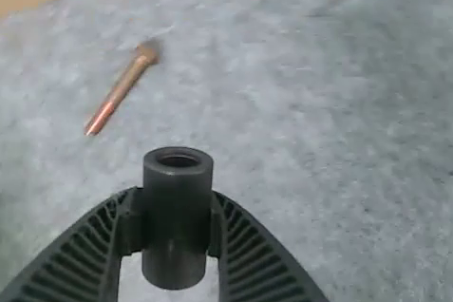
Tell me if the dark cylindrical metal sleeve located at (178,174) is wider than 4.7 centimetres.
No.
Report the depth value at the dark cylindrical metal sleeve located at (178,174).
11.4 centimetres.
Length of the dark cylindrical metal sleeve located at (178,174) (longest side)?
4.2 centimetres.
